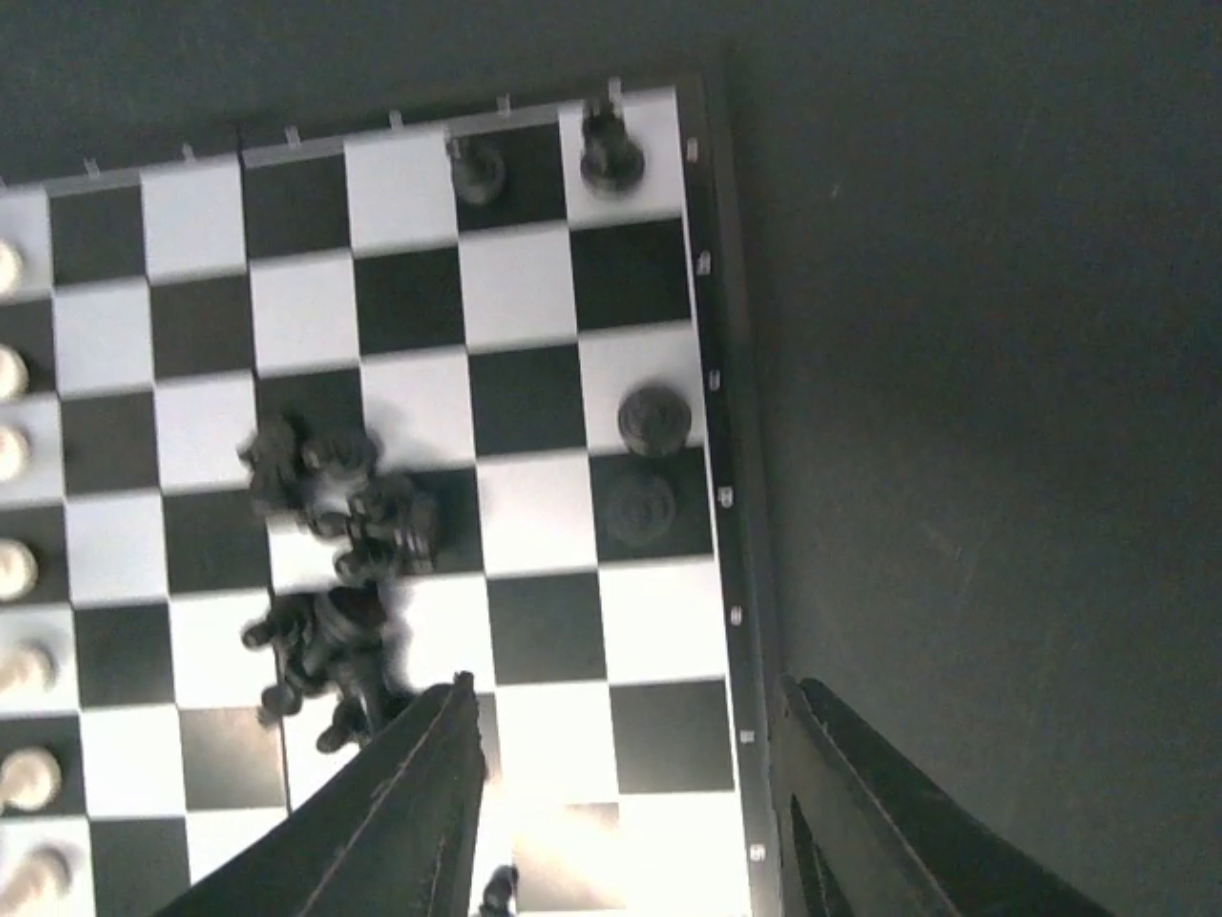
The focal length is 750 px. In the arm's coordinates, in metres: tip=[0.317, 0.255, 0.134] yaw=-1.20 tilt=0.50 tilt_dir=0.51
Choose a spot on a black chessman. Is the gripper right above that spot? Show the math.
Black chessman: pixel (613, 157)
Spot straight below the gripper: (653, 601)
Gap right in the picture ≈ -0.009 m
Gap up in the picture ≈ 0.115 m
Picture right, in the arm's axes = (cos(yaw), sin(yaw)) = (cos(-1.20), sin(-1.20)) = (0.362, -0.932)
Picture up, in the arm's axes = (-sin(yaw), cos(yaw)) = (0.932, 0.362)
Move = gap right × picture right + gap up × picture up = -0.009 × (0.362, -0.932) + 0.115 × (0.932, 0.362) = (0.104, 0.050) m
New position = tip + move = (0.317, 0.255) + (0.104, 0.050) = (0.421, 0.305) m
Distance to move = √(0.104² + 0.050²) = 0.115 m
Lined up (within 0.02 m)? 0.115 ≥ 0.02, so no
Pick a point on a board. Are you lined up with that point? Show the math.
Board: pixel (308, 272)
Spot straight below the gripper: (653, 601)
Gap right in the picture ≈ -0.099 m
Gap up in the picture ≈ 0.093 m
Picture right, in the arm's axes = (cos(yaw), sin(yaw)) = (cos(-1.20), sin(-1.20)) = (0.362, -0.932)
Picture up, in the arm's axes = (-sin(yaw), cos(yaw)) = (0.932, 0.362)
Move = gap right × picture right + gap up × picture up = -0.099 × (0.362, -0.932) + 0.093 × (0.932, 0.362) = (0.051, 0.126) m
New position = tip + move = (0.317, 0.255) + (0.051, 0.126) = (0.368, 0.381) m
Distance to move = √(0.051² + 0.126²) = 0.136 m
Lined up (within 0.02 m)? 0.136 ≥ 0.02, so no
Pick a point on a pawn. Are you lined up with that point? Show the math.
Pawn: pixel (31, 778)
Spot straight below the gripper: (653, 601)
Gap right in the picture ≈ -0.181 m
Gap up in the picture ≈ -0.053 m
Picture right, in the arm's axes = (cos(yaw), sin(yaw)) = (cos(-1.20), sin(-1.20)) = (0.362, -0.932)
Picture up, in the arm's axes = (-sin(yaw), cos(yaw)) = (0.932, 0.362)
Move = gap right × picture right + gap up × picture up = -0.181 × (0.362, -0.932) + (-0.053) × (0.932, 0.362) = (-0.115, 0.150) m
New position = tip + move = (0.317, 0.255) + (-0.115, 0.150) = (0.202, 0.405) m
Distance to move = √((-0.115)² + 0.150²) = 0.189 m
Lined up (within 0.02 m)? 0.189 ≥ 0.02, so no
